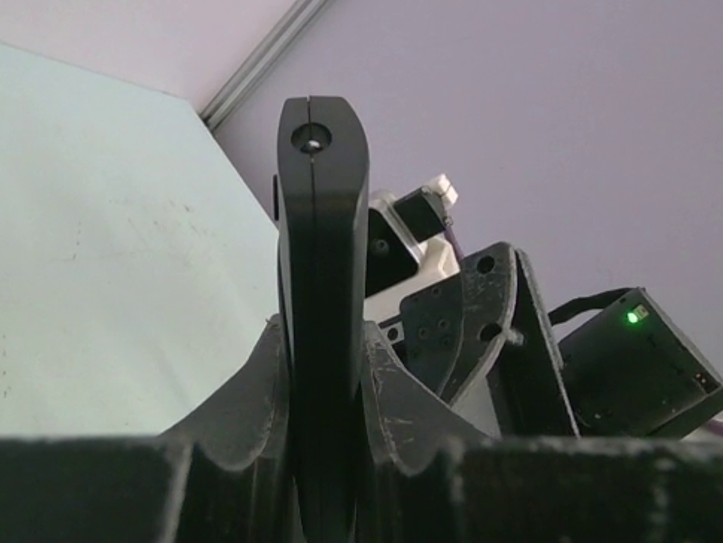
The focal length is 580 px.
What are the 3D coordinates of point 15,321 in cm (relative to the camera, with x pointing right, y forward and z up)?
(-25.2, 41.4, -3.6)

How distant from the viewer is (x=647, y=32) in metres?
0.68

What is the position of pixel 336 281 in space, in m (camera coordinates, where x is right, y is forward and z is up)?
(-0.004, 0.083, -0.001)

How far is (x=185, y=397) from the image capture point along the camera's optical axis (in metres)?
0.49

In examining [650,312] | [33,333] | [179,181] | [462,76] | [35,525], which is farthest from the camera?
[462,76]

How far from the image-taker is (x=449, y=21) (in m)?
0.78

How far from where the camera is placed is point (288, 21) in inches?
34.16

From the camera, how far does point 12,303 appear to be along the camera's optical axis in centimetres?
42.1

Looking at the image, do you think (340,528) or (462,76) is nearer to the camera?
(340,528)

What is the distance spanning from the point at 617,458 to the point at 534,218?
750mm

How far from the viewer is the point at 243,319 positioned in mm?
635

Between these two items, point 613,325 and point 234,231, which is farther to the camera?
point 234,231

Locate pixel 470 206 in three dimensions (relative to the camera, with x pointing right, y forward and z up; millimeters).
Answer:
(146, 790, 88)

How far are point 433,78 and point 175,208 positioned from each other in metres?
0.39

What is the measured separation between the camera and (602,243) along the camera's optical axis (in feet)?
2.38

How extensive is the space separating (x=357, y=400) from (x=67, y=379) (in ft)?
1.27

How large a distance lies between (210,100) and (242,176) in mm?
134

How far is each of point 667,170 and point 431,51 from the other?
0.34 m

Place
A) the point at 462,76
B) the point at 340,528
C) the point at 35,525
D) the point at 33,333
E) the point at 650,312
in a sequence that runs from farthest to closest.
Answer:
the point at 462,76, the point at 33,333, the point at 650,312, the point at 340,528, the point at 35,525

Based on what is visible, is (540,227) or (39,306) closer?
(39,306)

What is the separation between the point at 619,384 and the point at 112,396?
1.153ft

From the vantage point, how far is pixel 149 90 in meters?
0.82

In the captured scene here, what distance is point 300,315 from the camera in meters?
0.09
